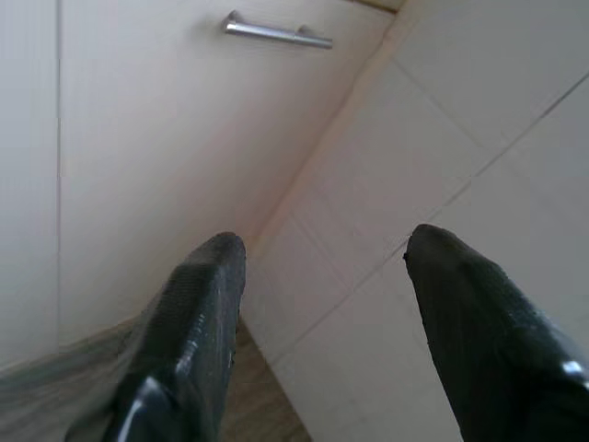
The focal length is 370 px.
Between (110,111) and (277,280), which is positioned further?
(277,280)

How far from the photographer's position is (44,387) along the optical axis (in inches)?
28.99

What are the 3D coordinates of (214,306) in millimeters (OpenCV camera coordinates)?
(-14, 16, 67)

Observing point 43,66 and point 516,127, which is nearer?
point 43,66

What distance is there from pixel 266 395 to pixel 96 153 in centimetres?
70.2

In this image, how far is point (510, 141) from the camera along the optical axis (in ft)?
1.471

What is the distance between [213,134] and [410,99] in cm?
27.8

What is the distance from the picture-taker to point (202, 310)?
62 mm

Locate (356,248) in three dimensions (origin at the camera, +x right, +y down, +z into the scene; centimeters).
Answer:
(11.1, 5.6, 67.0)

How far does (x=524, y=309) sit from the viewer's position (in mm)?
62

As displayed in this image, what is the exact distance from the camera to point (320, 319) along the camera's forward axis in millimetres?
780

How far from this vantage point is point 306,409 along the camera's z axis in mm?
870

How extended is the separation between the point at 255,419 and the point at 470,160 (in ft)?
2.337

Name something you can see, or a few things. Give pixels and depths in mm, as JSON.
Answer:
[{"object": "metal bar handle", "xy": [276, 34], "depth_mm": 378}]

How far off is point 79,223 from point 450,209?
491mm

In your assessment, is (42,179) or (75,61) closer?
(75,61)

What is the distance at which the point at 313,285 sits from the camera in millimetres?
775

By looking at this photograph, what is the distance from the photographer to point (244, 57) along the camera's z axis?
1.337 feet
